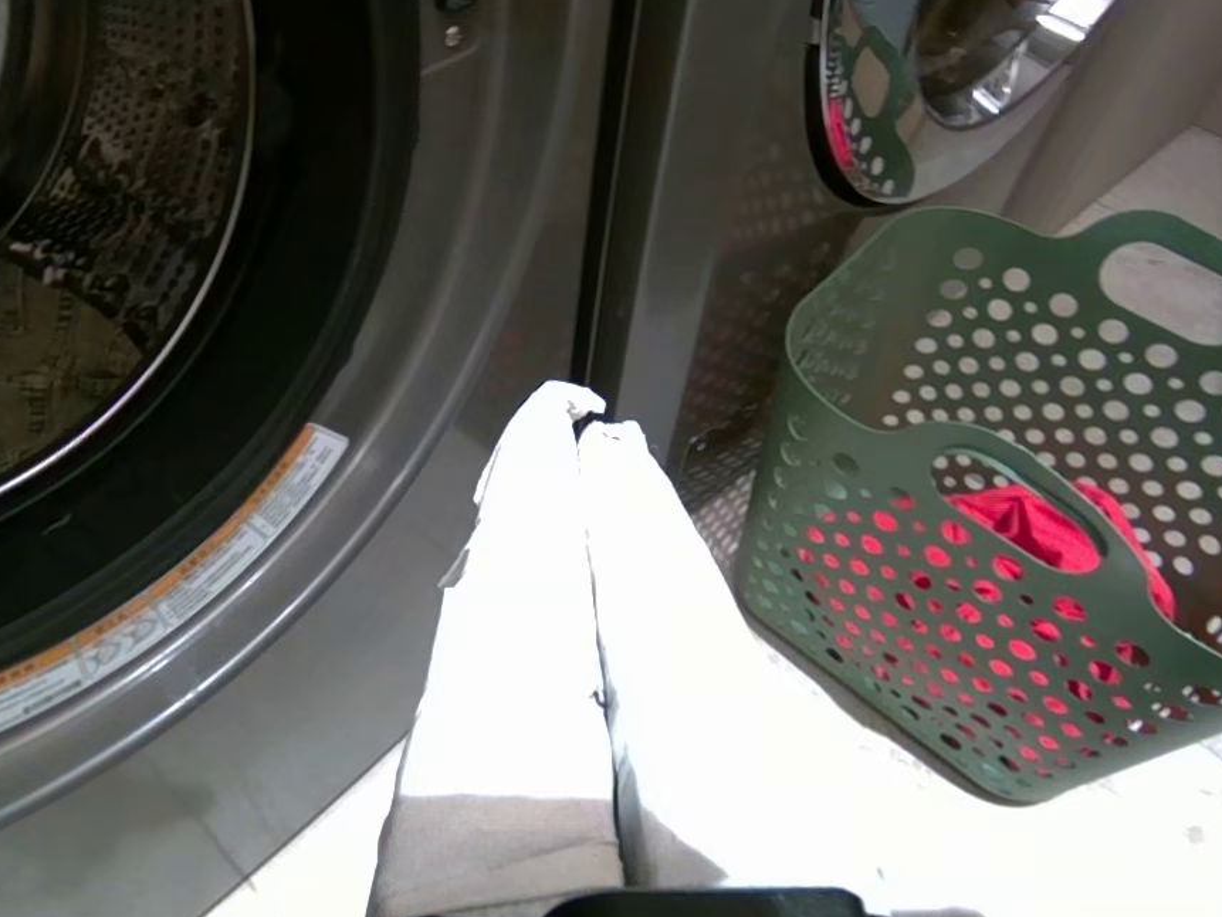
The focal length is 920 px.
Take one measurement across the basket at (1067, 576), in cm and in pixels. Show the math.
Physical size: about 40.5 cm
Opposite edges: (1064, 789), (1072, 235)
Size in pixels = sqrt((1072 - 1064)^2 + (789 - 235)^2) = 554 px
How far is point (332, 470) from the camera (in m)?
0.520
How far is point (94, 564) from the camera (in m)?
0.436
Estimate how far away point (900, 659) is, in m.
0.700
